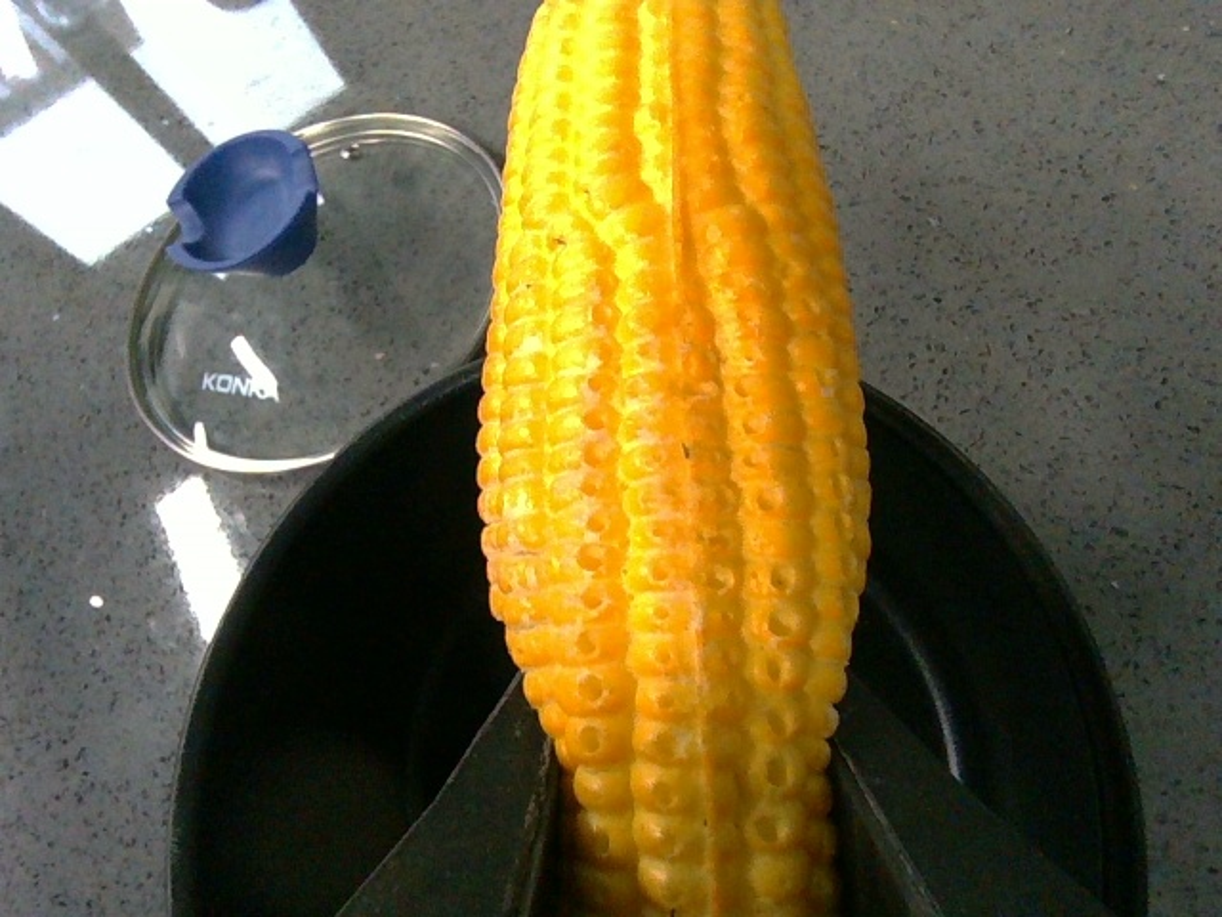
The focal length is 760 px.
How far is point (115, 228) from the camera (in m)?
0.354
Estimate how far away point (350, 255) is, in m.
0.311
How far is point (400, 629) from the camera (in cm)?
20.6
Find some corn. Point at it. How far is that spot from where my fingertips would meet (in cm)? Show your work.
Where the fingertips would meet: at (671, 638), depth: about 10.0 cm
Corn: at (676, 491), depth: about 7.3 cm
Ahead = object depth - fingertip depth = 7.3 - 10.0 = -2.7 cm
Right of the fingertips: about -0.2 cm
Down from the fingertips: about -2.0 cm
Straight-line distance = sqrt(ahead^2 + right^2 + down^2) = sqrt((-2.7)^2 + (-0.2)^2 + (-2.0)^2) = 3.4 cm
